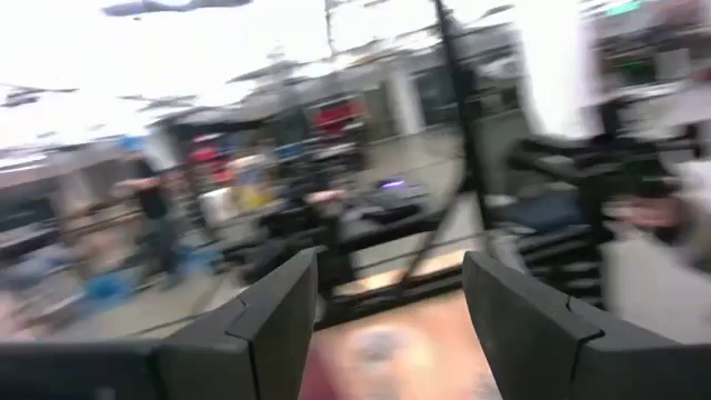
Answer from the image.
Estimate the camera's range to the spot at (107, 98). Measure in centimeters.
From the lens, the spot at (107, 98) is about 330.0 centimeters away.
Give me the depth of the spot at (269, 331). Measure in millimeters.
The spot at (269, 331) appears at a camera distance of 66 millimeters.
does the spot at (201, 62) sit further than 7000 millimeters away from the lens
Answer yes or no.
No.
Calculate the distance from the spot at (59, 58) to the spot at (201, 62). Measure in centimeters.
In the real scene, the spot at (59, 58) and the spot at (201, 62) are separated by 120.3 centimeters, point to point.
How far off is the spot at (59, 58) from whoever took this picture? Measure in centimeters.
The range from the camera to the spot at (59, 58) is 316.2 centimeters.
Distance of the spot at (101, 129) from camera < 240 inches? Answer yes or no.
Yes.
